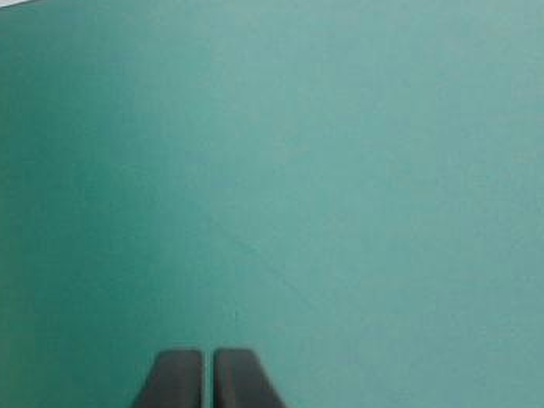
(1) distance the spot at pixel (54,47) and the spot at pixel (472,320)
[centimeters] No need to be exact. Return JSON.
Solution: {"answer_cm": 35}
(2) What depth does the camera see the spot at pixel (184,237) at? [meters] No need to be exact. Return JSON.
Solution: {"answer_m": 0.47}
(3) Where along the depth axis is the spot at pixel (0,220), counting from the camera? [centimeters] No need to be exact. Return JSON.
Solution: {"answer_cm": 49}
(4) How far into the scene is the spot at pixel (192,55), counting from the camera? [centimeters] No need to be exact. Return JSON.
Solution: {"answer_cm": 55}
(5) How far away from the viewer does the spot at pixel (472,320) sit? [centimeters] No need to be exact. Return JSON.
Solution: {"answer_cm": 44}
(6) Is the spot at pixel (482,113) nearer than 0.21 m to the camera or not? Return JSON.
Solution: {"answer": false}
